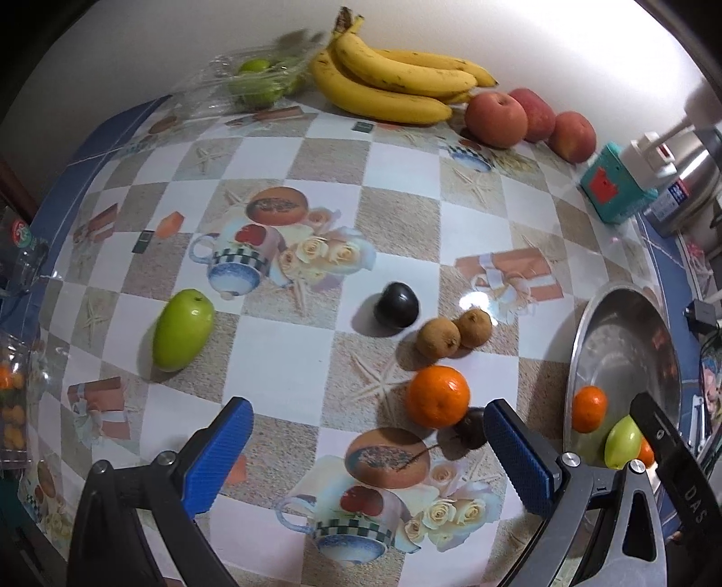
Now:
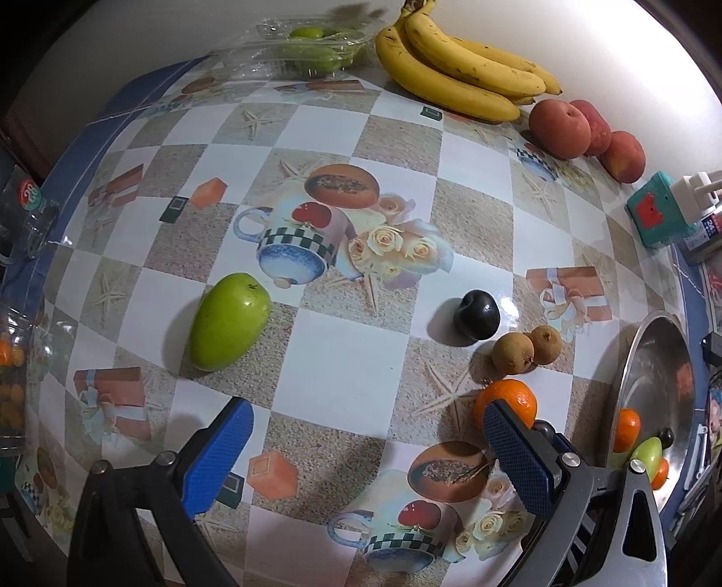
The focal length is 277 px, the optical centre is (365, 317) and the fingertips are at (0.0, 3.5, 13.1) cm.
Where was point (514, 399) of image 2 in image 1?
[445, 385]
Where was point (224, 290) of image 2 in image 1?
[175, 303]
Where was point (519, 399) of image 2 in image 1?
[451, 385]
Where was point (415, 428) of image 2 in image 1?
[346, 415]
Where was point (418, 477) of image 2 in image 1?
[355, 463]
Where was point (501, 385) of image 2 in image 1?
[431, 371]
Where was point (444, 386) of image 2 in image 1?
[372, 375]
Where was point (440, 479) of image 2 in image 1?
[377, 465]
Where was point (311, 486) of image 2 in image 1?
[258, 471]
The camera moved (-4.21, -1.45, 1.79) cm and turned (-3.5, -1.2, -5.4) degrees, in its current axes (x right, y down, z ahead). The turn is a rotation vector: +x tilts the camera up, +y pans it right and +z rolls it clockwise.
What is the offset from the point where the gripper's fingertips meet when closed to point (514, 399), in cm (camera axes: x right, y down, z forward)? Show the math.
In image 1: (445, 385)
Lens distortion: too large to triangulate
Depth by eye ~ 12.7 cm
Right of the camera ~ 7.9 cm
Down from the camera ~ 4.3 cm
From the fingertips = (right, down, depth) - fingertips = (7.9, 4.3, 12.7) - (0.0, 3.5, 13.1) = (7.9, 0.8, -0.4) cm
Would the fingertips close on that exact spot? no
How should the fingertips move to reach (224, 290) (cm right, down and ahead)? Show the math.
In image 1: (175, 303)
Lens distortion: too large to triangulate
Depth by eye ~ 12.4 cm
Right of the camera ~ -7.0 cm
Down from the camera ~ -1.3 cm
From the fingertips = (right, down, depth) - fingertips = (-7.0, -1.3, 12.4) - (0.0, 3.5, 13.1) = (-7.0, -4.8, -0.7) cm
Would the fingertips close on that exact spot? no
